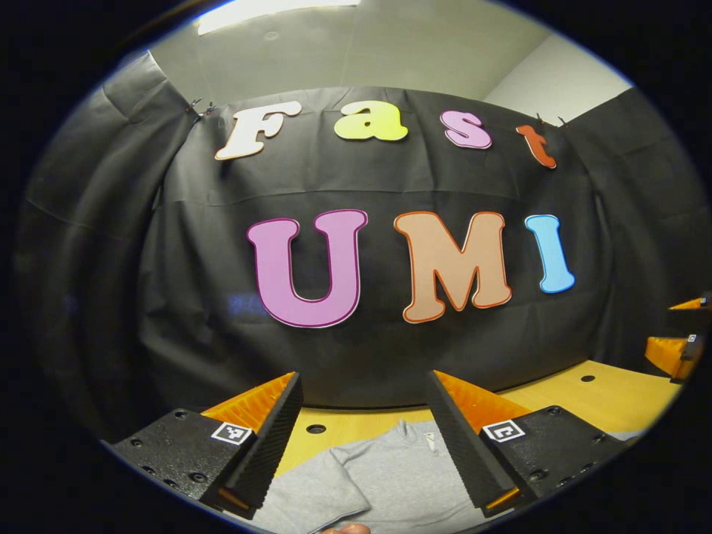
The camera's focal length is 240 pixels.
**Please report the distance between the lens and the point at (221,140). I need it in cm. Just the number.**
63.2

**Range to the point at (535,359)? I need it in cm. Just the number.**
48.3

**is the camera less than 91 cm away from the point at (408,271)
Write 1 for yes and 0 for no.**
1

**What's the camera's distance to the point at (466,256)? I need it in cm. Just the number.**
56.0

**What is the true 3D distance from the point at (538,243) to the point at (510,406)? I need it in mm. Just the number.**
659

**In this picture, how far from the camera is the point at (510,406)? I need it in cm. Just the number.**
7.7

